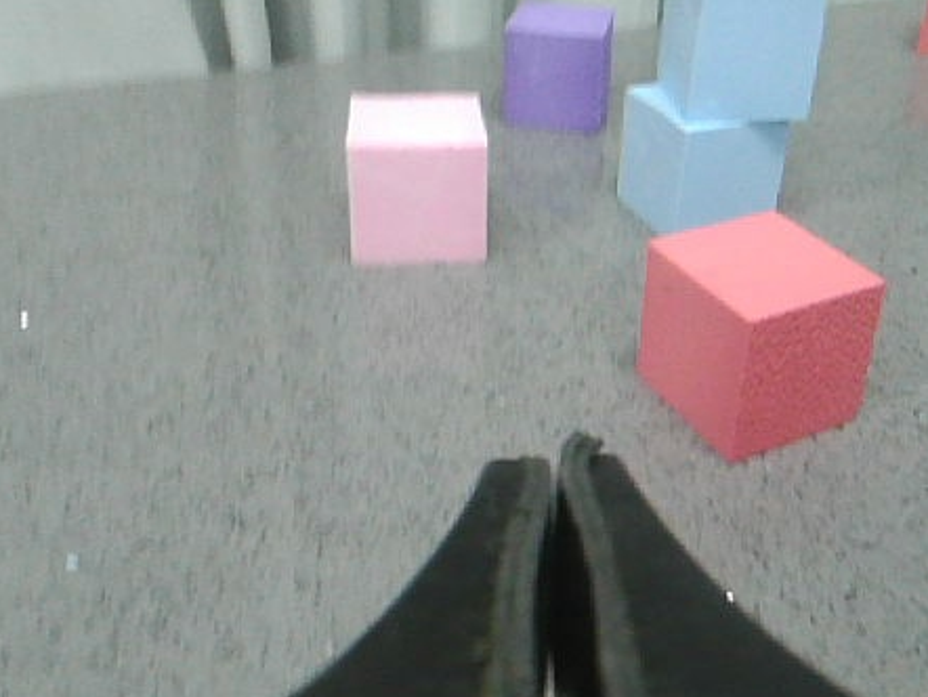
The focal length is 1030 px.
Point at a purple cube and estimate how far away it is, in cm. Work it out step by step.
Location: (557, 43)
Endpoints: (554, 130), (559, 4)
Span in pixels = √((559 - 554)² + (130 - 4)²) = 126 px
Real span ≈ 7.8 cm
Distance = focal length · real span / span in pixels = 1030 · 7.8 / 126 = 63.8 cm
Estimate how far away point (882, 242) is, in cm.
51.6
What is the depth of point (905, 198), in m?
0.564
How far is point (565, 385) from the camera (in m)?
0.400
